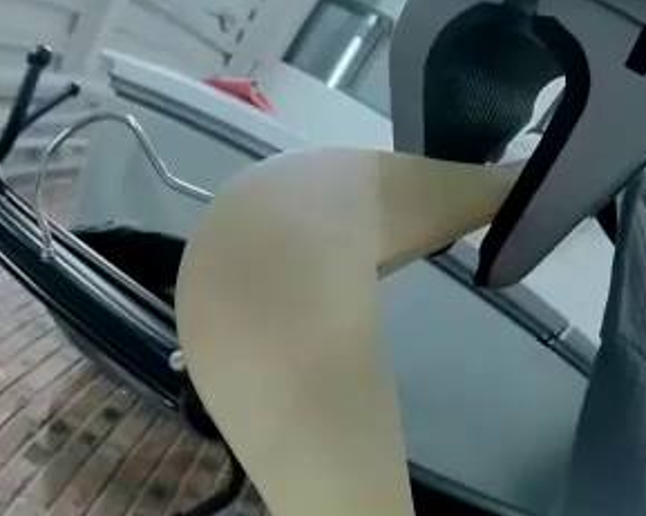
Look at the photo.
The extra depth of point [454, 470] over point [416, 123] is 17.0 inches.
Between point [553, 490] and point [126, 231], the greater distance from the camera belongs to point [553, 490].
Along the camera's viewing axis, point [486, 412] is 20.1 inches out.
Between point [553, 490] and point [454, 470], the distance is 10.5 inches.
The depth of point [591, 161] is 3.1 inches.
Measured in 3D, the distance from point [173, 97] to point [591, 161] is 20.2 inches.
